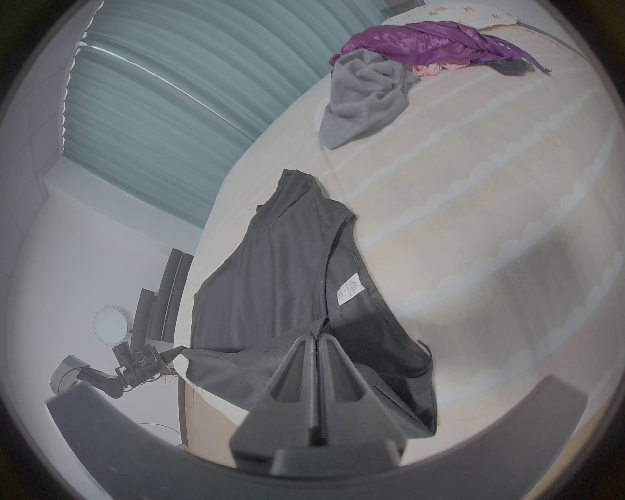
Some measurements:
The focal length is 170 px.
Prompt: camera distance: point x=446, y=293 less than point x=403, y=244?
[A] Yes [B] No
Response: [A] Yes

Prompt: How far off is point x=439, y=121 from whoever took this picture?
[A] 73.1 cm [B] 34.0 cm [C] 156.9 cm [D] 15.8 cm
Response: [D] 15.8 cm

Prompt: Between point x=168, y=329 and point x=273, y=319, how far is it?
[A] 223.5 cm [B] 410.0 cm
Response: [A] 223.5 cm

